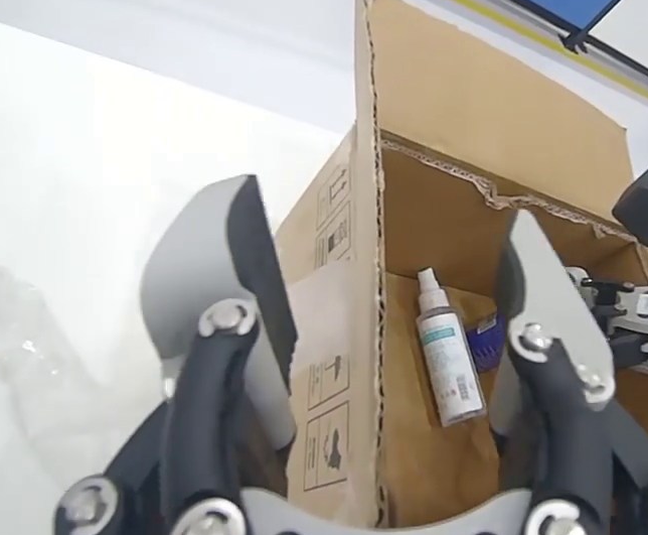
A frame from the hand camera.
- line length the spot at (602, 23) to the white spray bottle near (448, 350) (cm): 327.2
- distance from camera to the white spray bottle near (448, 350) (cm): 40.8
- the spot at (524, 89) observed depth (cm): 39.1
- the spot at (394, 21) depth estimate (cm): 33.8
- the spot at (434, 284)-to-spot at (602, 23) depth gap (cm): 227.1
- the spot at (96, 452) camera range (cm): 31.2
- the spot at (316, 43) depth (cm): 162.0
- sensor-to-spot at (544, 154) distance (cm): 37.7
